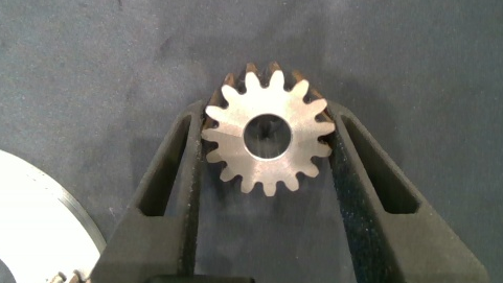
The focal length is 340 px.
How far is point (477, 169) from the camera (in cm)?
13.1
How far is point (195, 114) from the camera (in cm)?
11.2
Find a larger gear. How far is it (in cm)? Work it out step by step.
Position in the image: (272, 107)
Opposite edges: (241, 178), (291, 88)
Apparent size = √((291 - 241)² + (178 - 88)²) = 103 px
Physical size ≈ 3.4 cm
Distance = focal length · physical size / apparent size = 340 · 3.4 / 103 = 11.2 cm
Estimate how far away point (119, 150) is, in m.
0.138
